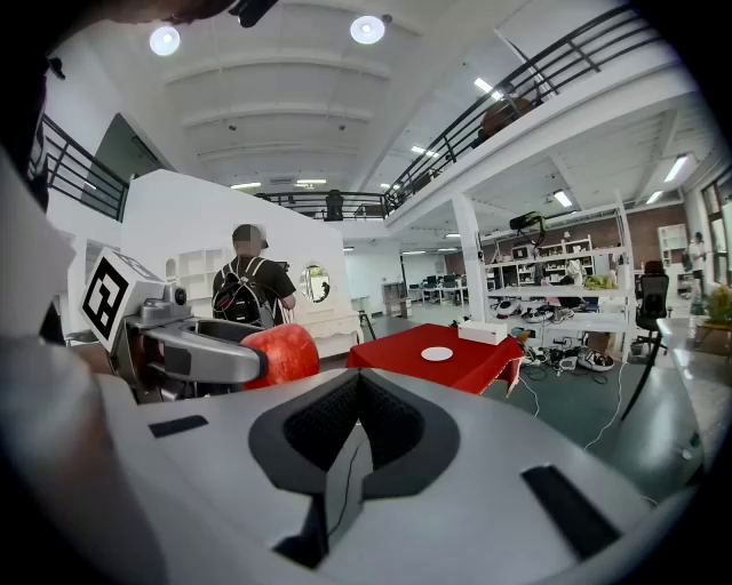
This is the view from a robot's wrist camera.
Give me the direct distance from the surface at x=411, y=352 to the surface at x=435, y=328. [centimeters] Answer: 43.2 cm.
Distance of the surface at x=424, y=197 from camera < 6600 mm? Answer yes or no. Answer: Yes.
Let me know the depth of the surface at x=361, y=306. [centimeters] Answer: 539.7 cm.
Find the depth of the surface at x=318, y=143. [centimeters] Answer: 475.4 cm.
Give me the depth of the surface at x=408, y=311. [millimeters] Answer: 5800 mm.
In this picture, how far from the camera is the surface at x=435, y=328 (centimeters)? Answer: 124.1 cm.
